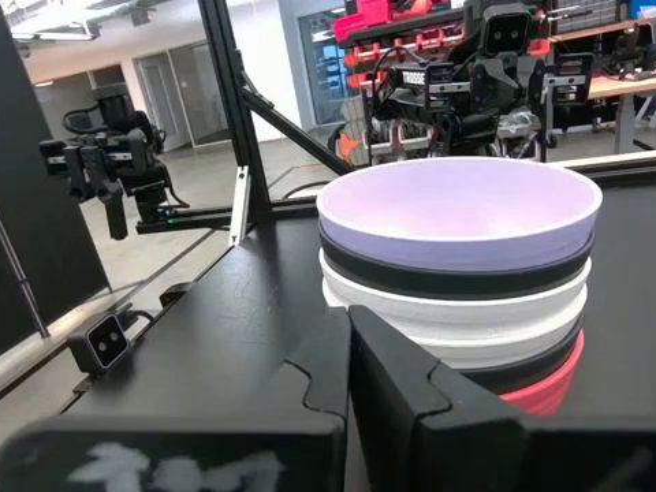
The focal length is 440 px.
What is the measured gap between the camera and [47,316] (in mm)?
2176

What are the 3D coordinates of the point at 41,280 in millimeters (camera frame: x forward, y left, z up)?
(2150, 1462, -178)

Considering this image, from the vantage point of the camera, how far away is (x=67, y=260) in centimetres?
232.9

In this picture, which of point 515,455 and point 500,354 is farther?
point 500,354

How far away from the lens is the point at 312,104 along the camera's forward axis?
504.9 centimetres

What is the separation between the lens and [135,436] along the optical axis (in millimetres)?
34

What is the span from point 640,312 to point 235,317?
0.373 metres

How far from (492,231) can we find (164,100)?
5201 millimetres

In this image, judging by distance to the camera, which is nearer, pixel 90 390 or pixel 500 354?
pixel 500 354

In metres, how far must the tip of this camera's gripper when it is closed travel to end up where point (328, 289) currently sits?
0.141

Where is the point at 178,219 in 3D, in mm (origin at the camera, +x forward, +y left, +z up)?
(843, 293, 52)

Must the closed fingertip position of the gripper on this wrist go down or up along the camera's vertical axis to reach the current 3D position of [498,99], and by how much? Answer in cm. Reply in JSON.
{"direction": "up", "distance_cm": 19.2}

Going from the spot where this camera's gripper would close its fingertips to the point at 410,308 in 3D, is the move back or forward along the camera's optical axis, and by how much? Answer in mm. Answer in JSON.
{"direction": "forward", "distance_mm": 89}

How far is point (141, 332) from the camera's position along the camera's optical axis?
1.551ft

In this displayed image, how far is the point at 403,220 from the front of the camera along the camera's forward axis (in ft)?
1.000

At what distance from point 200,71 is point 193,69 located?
7.9 centimetres

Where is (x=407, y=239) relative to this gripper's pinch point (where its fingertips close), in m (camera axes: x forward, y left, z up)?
(0.081, -0.030, 0.021)

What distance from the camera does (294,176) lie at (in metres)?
3.426

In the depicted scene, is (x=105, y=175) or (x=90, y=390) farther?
(x=105, y=175)

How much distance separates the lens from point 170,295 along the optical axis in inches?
22.30

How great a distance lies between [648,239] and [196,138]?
499.8 centimetres

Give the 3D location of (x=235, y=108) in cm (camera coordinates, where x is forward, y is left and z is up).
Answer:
(71.6, 15.3, 22.5)

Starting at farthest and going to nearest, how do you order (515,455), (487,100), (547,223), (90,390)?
(487,100) > (90,390) > (547,223) > (515,455)

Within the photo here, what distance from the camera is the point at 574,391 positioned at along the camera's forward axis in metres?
0.306

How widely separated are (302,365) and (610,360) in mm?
336

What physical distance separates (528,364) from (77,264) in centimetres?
265.9

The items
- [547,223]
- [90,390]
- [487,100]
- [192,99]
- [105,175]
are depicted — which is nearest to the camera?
[547,223]
